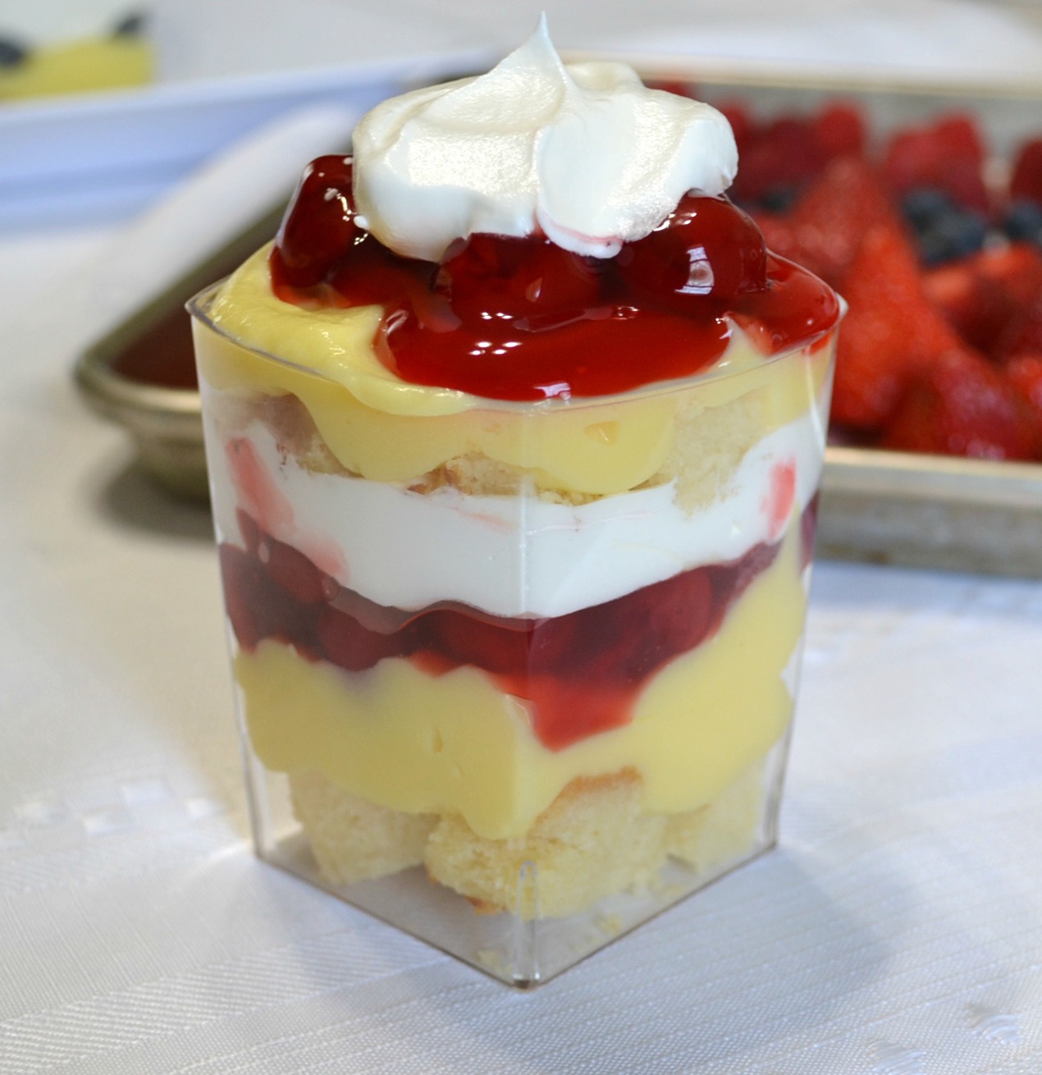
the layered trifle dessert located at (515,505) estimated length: 10.2 centimeters
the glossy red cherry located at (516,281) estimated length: 1.6 centimeters
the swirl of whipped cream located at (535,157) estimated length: 4.0 centimeters
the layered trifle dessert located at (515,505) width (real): 6.5 centimeters
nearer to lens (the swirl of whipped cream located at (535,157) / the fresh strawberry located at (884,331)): the swirl of whipped cream
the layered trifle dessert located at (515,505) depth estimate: 21.6 centimeters
